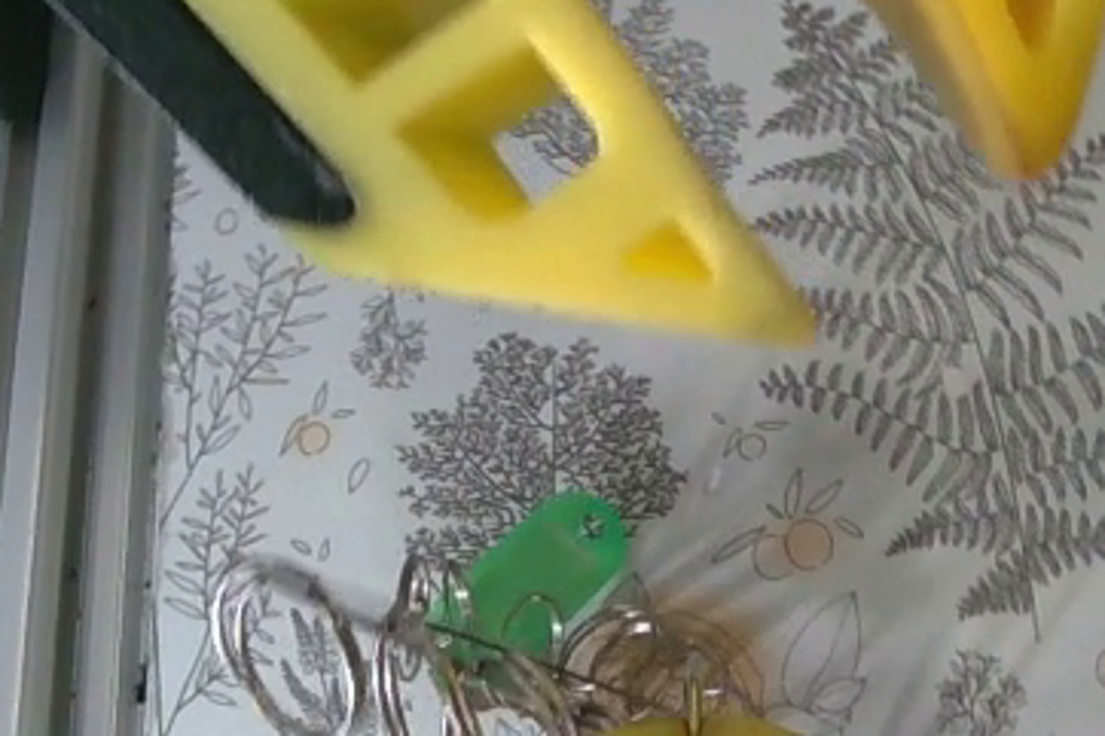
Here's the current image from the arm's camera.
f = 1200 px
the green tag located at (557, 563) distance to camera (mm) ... 255
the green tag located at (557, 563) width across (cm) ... 2.3
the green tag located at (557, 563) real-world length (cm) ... 3.8
